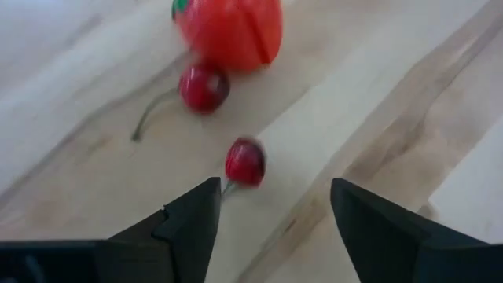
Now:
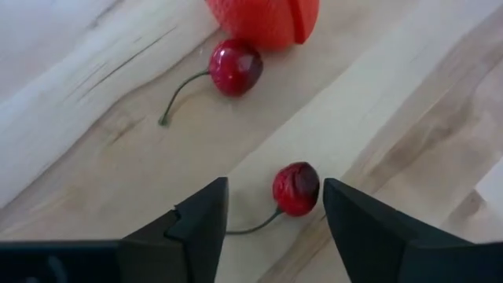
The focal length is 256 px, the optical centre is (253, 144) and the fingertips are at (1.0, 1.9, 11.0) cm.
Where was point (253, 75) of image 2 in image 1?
[221, 94]
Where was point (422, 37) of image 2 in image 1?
[381, 60]
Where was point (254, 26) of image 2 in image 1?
[219, 50]
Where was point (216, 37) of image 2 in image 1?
[186, 59]
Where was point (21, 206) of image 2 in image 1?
out of view
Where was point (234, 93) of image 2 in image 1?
[204, 110]
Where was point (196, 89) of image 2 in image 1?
[167, 108]
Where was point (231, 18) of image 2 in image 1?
[199, 41]
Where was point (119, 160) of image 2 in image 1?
[92, 174]
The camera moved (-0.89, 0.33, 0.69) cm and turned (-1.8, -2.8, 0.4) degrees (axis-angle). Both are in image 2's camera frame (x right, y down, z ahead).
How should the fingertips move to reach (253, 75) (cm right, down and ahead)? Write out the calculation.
In image 1: (221, 94)
Lens distortion: small
With the camera's turn undone = (221, 94) rotated by (1.8, 2.8, -0.4) degrees = (233, 86)
Disparity in x = 233 - 253 = -20 px
Pixels from centre = 233 - 253 = -20 px
Depth = (focal length * move right - pixels from centre * move ahead) / disparity = (256 * (-0.89) - (-20) * 0.69) / (-20) = (-227.84 - (-13.8)) / (-20) = -214.04 / (-20) = 10.7 cm
Right of the camera = (x - centre x) * depth / focal length = (253 - 253) * 10.7 / 256 = 0.0 cm
Down from the camera = (y - centre y) * depth / focal length = (75 - 144) * 10.7 / 256 = -2.9 cm
Offset = (right, down, depth) - fingertips = (0.0, -2.9, 10.7) - (1.0, 1.9, 11.0) = (-1.0, -4.8, -0.3) cm
Between the fingers? no
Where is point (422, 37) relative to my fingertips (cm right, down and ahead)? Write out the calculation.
In image 1: (381, 60)
Lens distortion: small
With the camera's turn undone = (381, 60) rotated by (1.8, 2.8, -0.4) degrees = (398, 48)
Disparity in x = 398 - 422 = -24 px
Pixels from centre = 398 - 253 = 145 px
Depth = (focal length * move right - pixels from centre * move ahead) / disparity = (256 * (-0.89) - 145 * 0.69) / (-24) = (-227.84 - 100.05) / (-24) = -327.89 / (-24) = 13.7 cm
Right of the camera ≈ 9.2 cm
Down from the camera ≈ -5.8 cm
Offset = (right, down, depth) - fingertips = (9.2, -5.8, 13.7) - (1.0, 1.9, 11.0) = (8.2, -7.7, 2.7) cm
Between the fingers? no
